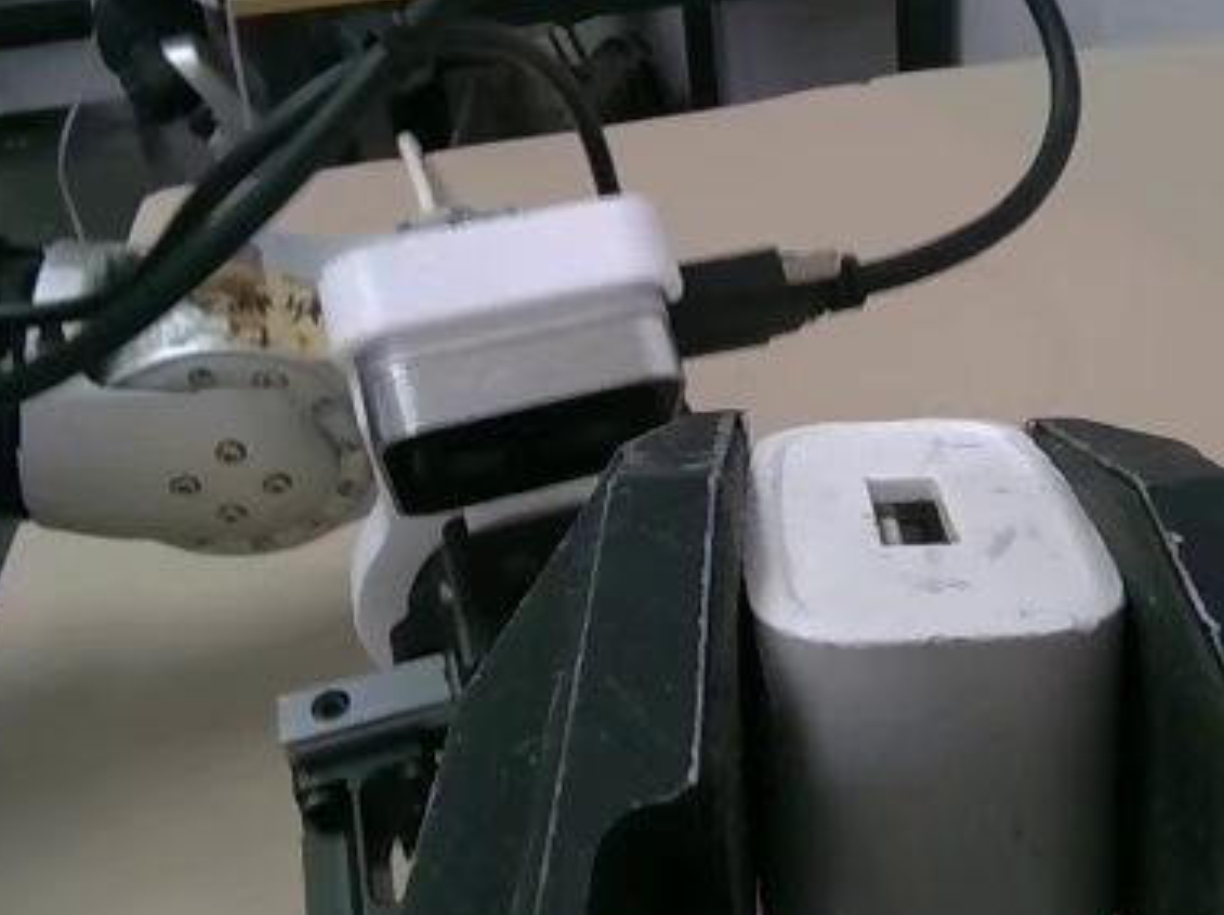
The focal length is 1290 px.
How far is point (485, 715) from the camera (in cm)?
6.2
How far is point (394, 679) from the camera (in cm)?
19.1
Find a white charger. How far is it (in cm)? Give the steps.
Pixel: (933, 582)
Endpoints: (766, 749), (1114, 744)
Apparent span = √((1114 - 766)² + (749 - 744)²) = 348 px
Actual span ≈ 2.0 cm
Distance = focal length · actual span / apparent span = 1290 · 2.0 / 348 = 7.4 cm
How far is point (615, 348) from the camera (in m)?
0.173
